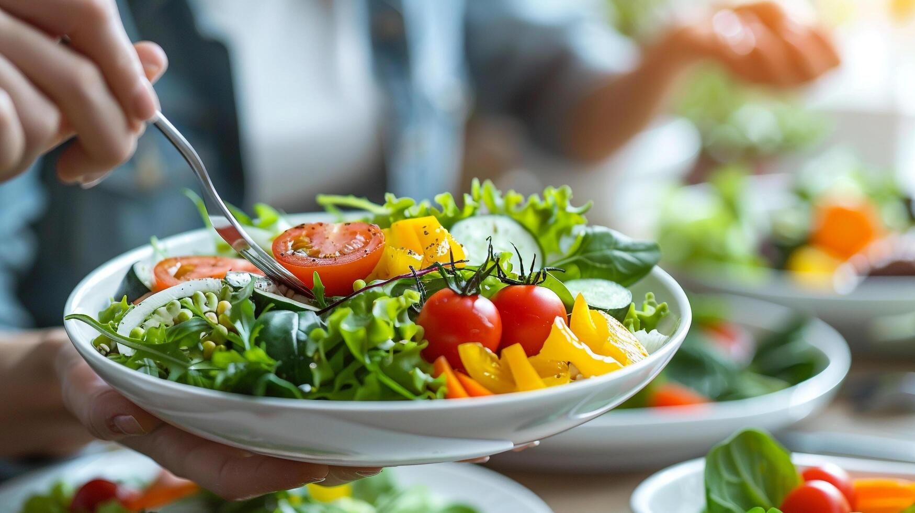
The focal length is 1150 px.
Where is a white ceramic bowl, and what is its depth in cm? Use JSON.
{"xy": [366, 417], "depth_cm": 37.7}
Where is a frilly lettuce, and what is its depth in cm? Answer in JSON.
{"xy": [482, 201], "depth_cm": 55.0}
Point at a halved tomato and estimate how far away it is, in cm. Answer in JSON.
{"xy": [330, 253], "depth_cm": 46.9}
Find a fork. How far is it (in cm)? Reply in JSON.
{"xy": [226, 215], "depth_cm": 48.5}
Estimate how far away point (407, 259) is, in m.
0.459
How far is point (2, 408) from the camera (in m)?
0.625
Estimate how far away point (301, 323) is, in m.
0.417
